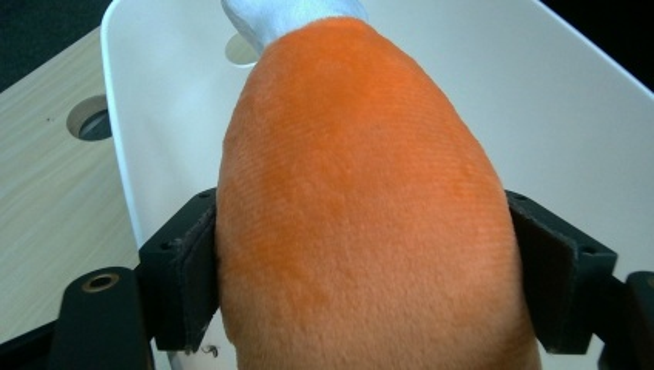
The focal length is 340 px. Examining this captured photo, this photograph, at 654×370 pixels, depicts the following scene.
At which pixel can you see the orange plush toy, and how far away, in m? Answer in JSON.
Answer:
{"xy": [363, 201], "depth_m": 0.064}

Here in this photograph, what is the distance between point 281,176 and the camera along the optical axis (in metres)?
0.068

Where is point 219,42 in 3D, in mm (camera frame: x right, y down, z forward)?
(-59, -78, 182)

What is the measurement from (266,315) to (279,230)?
1.6 centimetres

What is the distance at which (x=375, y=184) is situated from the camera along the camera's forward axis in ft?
0.212

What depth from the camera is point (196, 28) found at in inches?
6.65

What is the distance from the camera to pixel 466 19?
0.194 metres

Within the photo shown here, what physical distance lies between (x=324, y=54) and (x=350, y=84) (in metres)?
0.011

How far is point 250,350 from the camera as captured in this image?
0.210 feet

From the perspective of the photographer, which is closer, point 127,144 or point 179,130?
point 127,144

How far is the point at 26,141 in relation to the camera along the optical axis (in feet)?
0.862

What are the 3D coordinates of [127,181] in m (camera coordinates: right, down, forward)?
(-0.057, -0.001, 0.095)

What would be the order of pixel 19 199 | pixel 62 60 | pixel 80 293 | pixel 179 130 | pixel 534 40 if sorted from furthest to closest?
pixel 62 60
pixel 19 199
pixel 179 130
pixel 534 40
pixel 80 293

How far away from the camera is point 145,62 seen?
0.151 meters

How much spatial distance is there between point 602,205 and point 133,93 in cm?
22.6

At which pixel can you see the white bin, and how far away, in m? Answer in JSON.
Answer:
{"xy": [556, 85], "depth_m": 0.167}

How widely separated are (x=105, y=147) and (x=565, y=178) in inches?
12.56

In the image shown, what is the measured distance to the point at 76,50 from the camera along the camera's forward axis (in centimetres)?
30.9

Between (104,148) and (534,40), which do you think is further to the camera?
(104,148)
